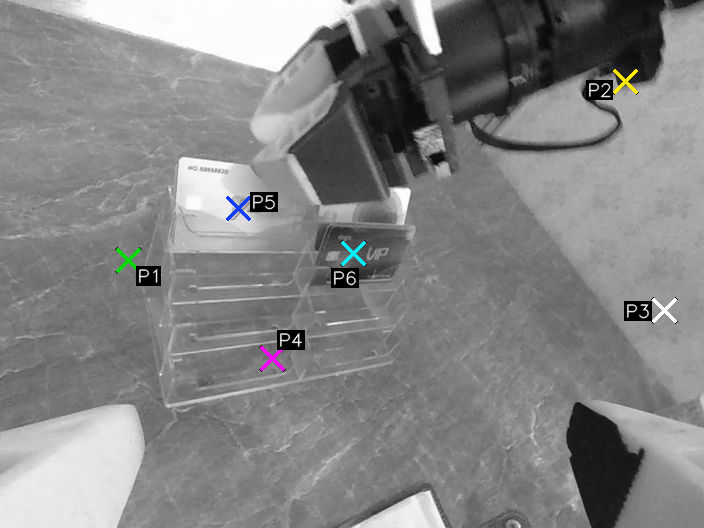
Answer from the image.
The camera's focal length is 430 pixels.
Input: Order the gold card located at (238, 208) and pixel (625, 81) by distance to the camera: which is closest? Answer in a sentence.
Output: I'd say pixel (625, 81).
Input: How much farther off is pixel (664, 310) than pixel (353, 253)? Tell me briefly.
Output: Around 12.4 inches deeper.
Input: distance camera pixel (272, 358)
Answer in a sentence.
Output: Its depth is about 13.2 inches.
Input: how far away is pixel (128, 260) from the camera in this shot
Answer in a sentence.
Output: It's 12.9 inches away.
